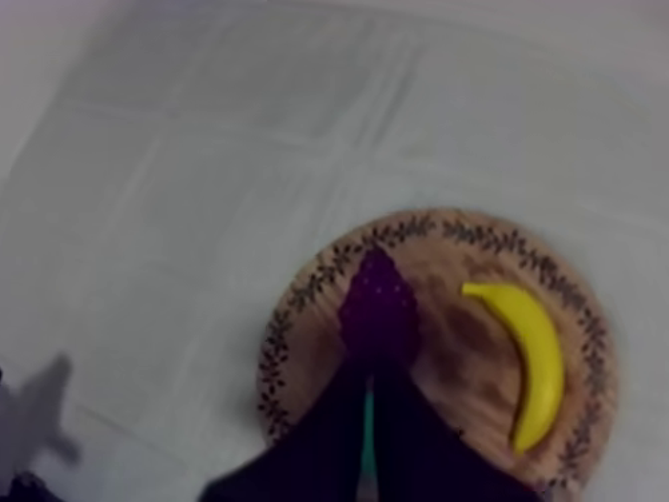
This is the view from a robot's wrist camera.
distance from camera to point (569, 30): 0.49 m.
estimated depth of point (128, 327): 0.49 m.
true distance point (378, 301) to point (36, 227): 0.43 m.
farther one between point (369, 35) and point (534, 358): Point (369, 35).
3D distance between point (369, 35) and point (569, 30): 0.23 m.
